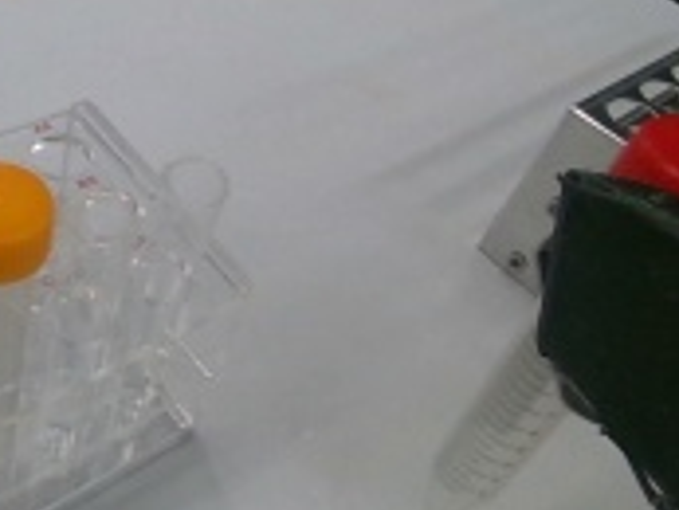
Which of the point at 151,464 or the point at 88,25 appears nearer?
the point at 151,464

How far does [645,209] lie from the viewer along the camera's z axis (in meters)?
0.09

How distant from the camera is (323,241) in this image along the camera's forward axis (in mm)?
335

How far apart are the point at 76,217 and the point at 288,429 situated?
104 millimetres

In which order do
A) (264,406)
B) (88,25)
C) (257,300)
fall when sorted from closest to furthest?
(264,406)
(257,300)
(88,25)

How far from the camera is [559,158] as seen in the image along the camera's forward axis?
31.9cm

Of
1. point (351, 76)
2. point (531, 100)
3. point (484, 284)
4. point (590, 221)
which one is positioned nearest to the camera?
point (590, 221)

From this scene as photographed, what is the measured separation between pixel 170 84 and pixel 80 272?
7.39 inches

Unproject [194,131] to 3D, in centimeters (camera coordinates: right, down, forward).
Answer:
(-6.1, -5.2, 35.5)

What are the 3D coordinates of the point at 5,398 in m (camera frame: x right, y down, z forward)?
(-0.072, 0.032, 0.177)

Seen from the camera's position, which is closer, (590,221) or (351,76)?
(590,221)

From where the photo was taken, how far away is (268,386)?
28.4 cm

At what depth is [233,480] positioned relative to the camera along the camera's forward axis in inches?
10.14

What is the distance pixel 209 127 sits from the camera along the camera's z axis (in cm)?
35.9

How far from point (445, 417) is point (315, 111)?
6.08 inches

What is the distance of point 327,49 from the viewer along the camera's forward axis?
42.4cm

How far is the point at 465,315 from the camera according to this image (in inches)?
13.11

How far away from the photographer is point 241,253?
318 millimetres

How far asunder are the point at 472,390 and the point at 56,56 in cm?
21.9

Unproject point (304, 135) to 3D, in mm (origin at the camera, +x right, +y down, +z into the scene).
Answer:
(-16, -52, 375)

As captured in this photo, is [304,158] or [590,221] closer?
[590,221]

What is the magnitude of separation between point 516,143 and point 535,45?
0.09 m

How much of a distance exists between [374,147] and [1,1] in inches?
7.31
